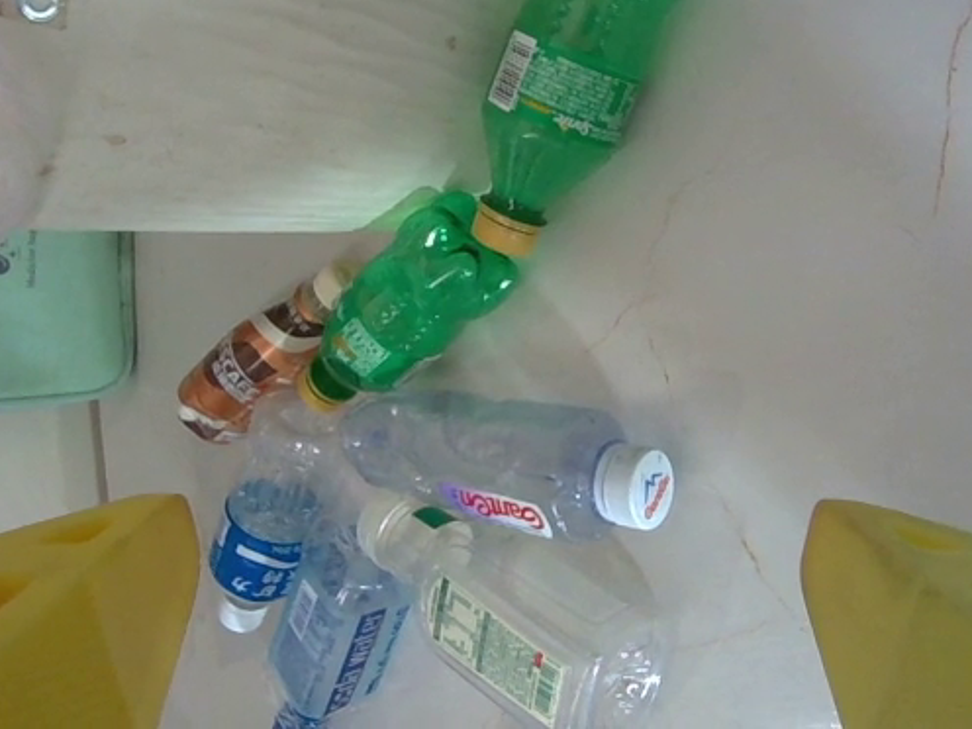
Compared with the green-and-white printed label at pixel <465, 630>, which side is the orange-brown bottle at pixel <265, 351> on in the image, left or right? -> Left.
To reach the orange-brown bottle at pixel <265, 351>, which vertical direction in the picture must the green-and-white printed label at pixel <465, 630> travel? -> Up.
Along the camera's depth axis, is the orange-brown bottle at pixel <265, 351> closer or farther than the green-and-white printed label at pixel <465, 630>? -> Farther.
